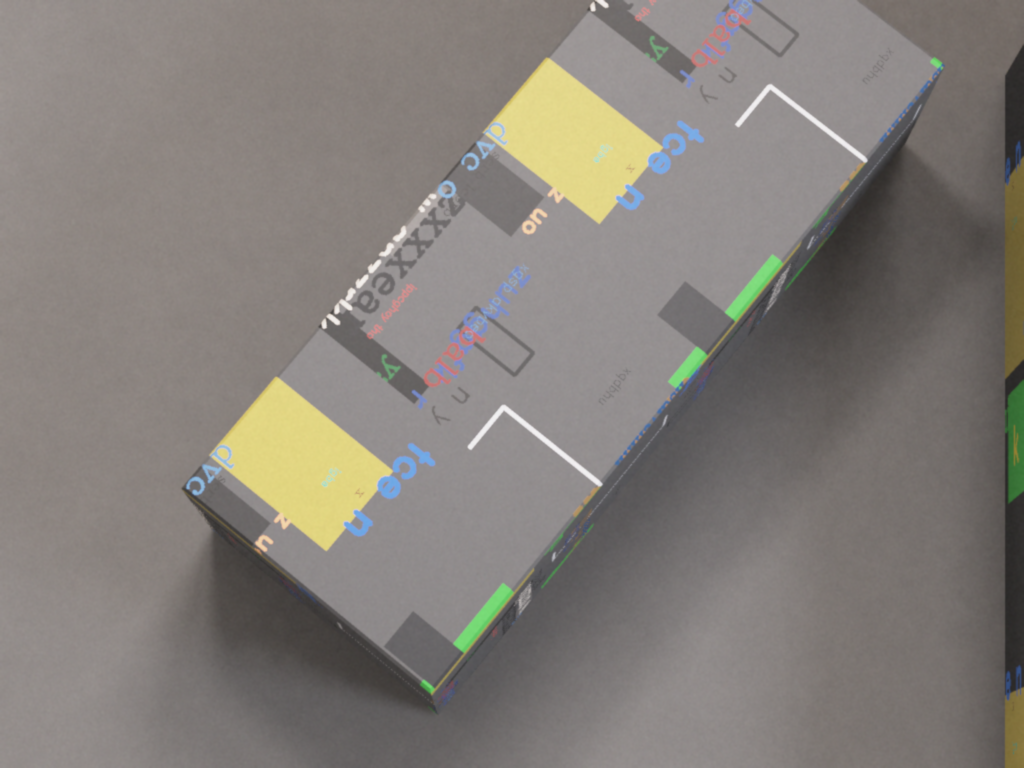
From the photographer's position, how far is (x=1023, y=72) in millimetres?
707

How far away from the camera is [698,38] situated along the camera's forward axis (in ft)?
2.182

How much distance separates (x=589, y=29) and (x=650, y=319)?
0.238 ft

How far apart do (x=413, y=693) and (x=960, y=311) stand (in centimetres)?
17.3

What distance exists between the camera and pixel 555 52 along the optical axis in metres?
0.664

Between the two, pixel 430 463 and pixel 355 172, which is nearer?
pixel 430 463

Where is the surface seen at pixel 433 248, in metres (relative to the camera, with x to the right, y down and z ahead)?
(-0.019, -0.032, 0.655)

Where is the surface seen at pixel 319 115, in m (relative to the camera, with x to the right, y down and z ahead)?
(-0.051, -0.071, 0.733)

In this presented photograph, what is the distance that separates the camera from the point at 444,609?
2.096 ft

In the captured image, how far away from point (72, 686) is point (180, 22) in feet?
0.582

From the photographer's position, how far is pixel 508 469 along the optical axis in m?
0.645

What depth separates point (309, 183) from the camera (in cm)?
72.9

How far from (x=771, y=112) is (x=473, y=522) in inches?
4.78

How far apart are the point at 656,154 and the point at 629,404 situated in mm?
61

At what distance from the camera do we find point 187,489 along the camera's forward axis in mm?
644

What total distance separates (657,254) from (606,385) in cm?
3.4

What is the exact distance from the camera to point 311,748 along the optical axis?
70.1cm

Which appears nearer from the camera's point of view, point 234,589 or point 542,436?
point 542,436

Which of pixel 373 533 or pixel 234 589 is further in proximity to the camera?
pixel 234 589

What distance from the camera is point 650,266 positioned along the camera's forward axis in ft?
2.147

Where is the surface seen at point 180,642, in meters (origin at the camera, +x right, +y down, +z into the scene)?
(-0.084, 0.066, 0.706)
